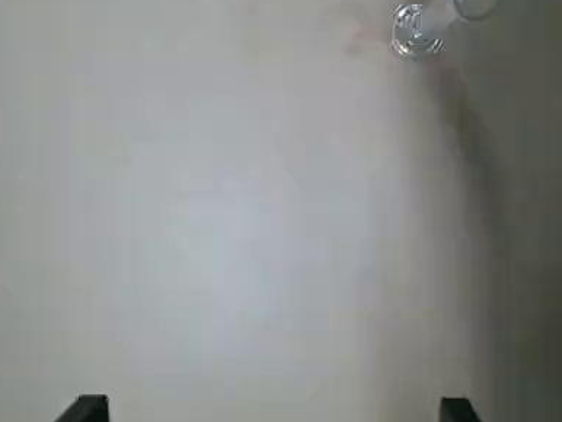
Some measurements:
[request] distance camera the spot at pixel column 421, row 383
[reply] 0.68 metres.
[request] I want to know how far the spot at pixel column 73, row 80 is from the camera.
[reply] 0.63 metres.
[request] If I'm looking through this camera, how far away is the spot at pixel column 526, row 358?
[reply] 0.66 metres.
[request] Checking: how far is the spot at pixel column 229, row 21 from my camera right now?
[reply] 0.60 metres.
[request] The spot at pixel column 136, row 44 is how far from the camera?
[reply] 0.62 metres.
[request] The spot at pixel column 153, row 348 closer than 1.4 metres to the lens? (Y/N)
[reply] Y.
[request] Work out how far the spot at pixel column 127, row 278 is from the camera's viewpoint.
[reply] 0.68 metres.
